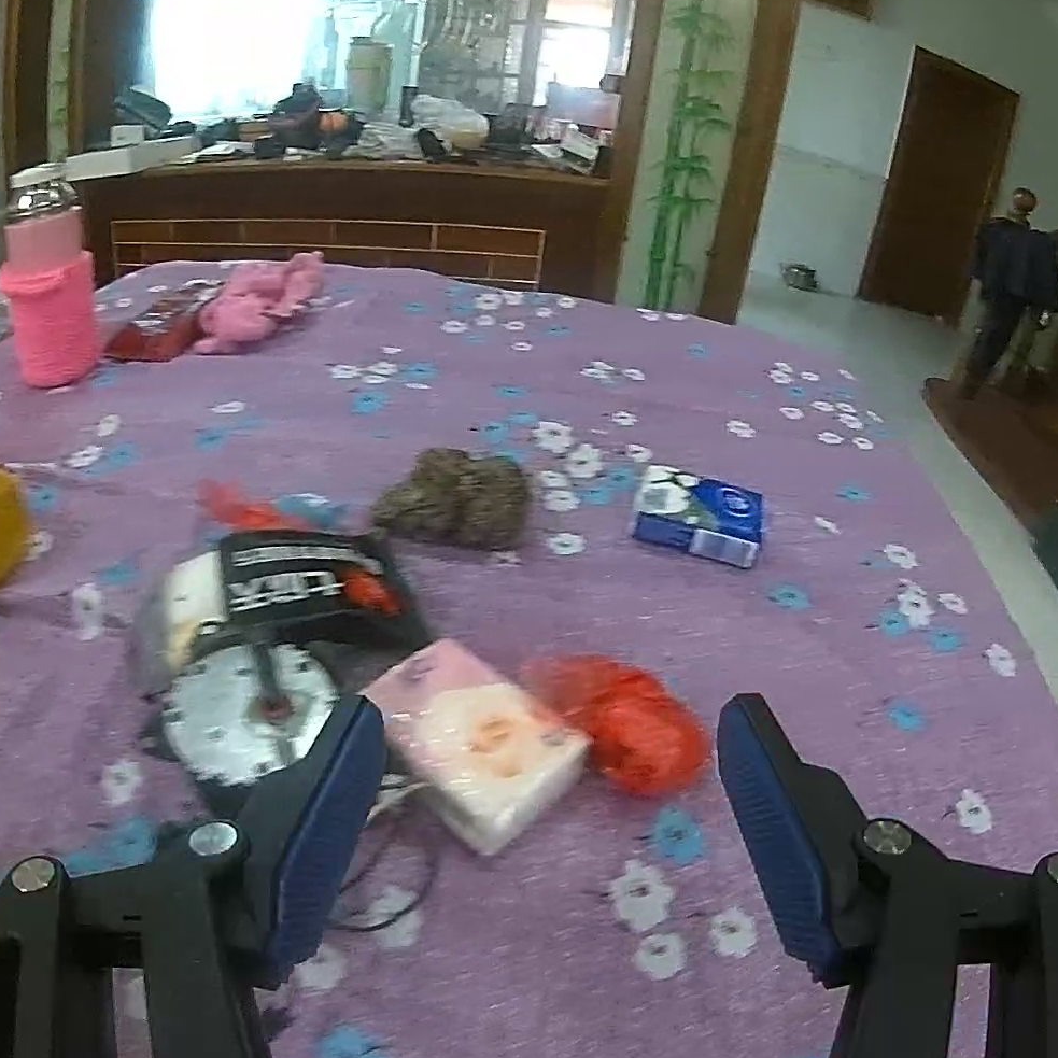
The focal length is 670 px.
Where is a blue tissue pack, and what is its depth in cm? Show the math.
Pixel: (699, 516)
Edges: (637, 498), (762, 533)
Apparent size = √((762 − 637)² + (533 − 498)²) = 130 px
True size ≈ 7.1 cm
Distance = focal length × true size ÷ apparent size = 670 × 7.1 ÷ 130 = 36.6 cm
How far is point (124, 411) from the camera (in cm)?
39.9
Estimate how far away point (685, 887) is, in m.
0.202
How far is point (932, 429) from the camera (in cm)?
247.4
